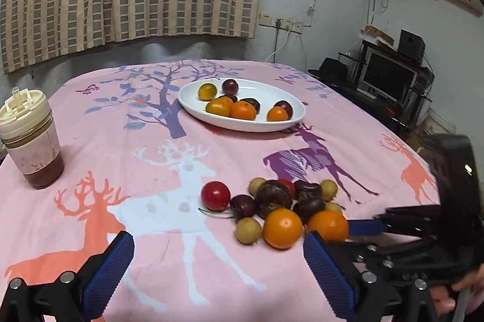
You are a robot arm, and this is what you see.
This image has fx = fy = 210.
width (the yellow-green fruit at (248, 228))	24 millimeters
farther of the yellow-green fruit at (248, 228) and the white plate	the white plate
